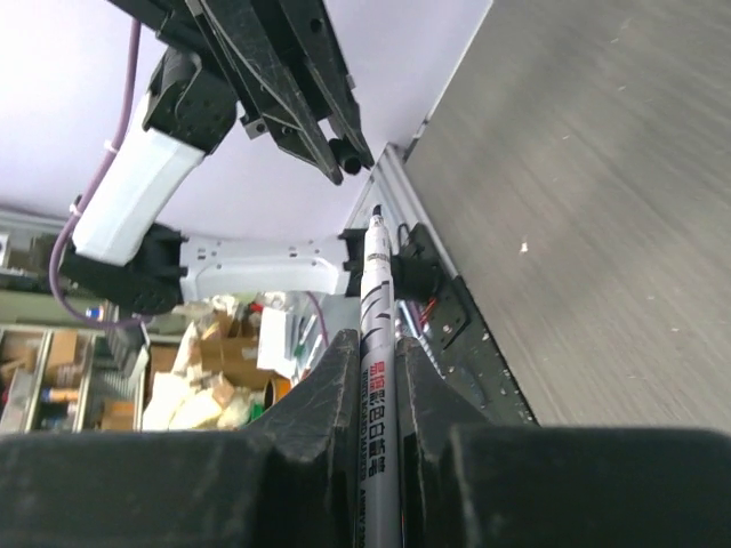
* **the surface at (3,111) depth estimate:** 0.692m
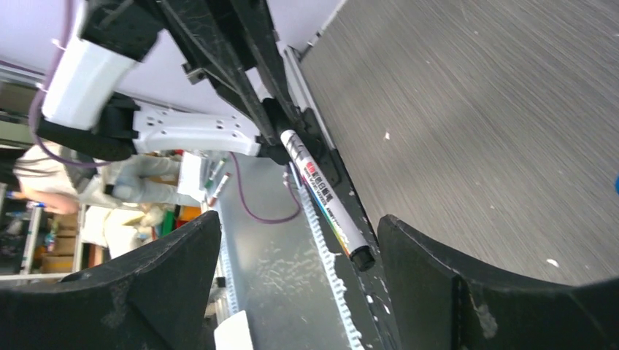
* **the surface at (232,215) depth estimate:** 0.898m
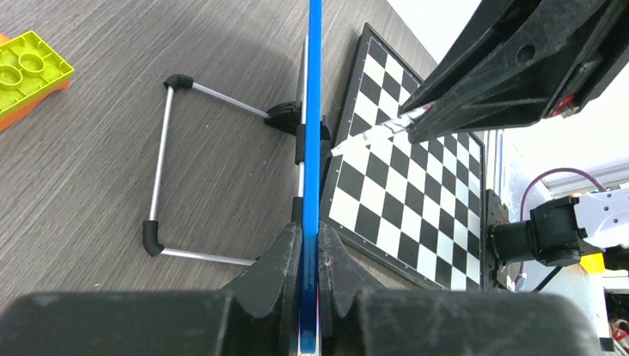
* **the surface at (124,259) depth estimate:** 0.256m
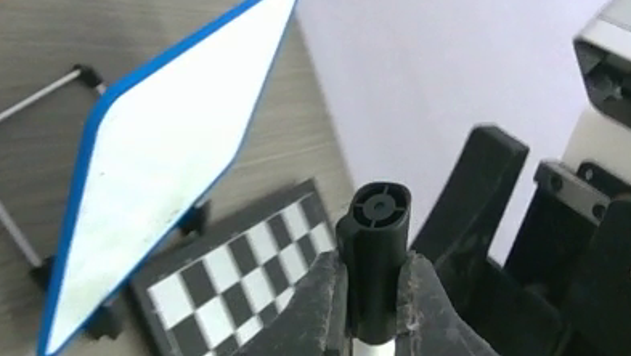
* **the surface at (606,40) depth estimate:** 0.205m
